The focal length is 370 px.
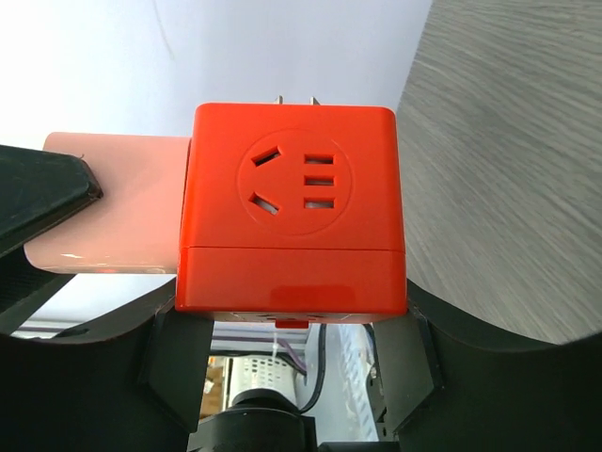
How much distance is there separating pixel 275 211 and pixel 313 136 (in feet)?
0.078

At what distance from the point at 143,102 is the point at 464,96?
0.301m

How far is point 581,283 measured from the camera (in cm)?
13.9

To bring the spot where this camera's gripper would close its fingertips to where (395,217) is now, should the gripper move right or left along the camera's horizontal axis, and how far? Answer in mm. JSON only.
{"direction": "right", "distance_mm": 27}

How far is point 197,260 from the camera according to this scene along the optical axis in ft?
0.299

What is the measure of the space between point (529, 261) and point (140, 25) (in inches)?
14.08

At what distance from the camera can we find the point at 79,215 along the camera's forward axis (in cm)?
10.0

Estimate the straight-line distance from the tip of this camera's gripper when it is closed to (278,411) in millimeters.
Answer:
96

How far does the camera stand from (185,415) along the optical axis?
0.104 meters

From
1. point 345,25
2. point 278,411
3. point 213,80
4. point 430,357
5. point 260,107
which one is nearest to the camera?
point 430,357

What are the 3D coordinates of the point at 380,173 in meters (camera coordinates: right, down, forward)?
(0.021, -0.014, 0.098)

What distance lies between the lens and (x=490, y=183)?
0.196 metres

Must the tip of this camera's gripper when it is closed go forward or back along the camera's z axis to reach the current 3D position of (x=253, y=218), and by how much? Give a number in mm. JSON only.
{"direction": "back", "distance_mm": 55}

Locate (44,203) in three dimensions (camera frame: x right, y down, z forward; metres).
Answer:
(-0.066, -0.005, 0.093)

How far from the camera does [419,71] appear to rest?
0.290m

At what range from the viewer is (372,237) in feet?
0.306

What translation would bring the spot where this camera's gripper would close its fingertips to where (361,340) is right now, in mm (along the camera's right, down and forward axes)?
(58, 89, 193)

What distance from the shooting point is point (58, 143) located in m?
0.105

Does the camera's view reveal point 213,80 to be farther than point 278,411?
Yes

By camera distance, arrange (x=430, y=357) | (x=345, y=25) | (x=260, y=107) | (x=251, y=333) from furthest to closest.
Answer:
(x=251, y=333)
(x=345, y=25)
(x=260, y=107)
(x=430, y=357)

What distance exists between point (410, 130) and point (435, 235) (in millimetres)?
97

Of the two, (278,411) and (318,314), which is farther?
(278,411)

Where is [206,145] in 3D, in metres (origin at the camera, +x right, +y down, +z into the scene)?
(-0.026, -0.022, 0.100)

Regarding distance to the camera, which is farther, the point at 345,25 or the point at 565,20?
the point at 345,25

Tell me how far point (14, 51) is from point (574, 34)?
424 mm

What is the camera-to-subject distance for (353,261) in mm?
92

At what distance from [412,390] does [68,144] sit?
118 mm
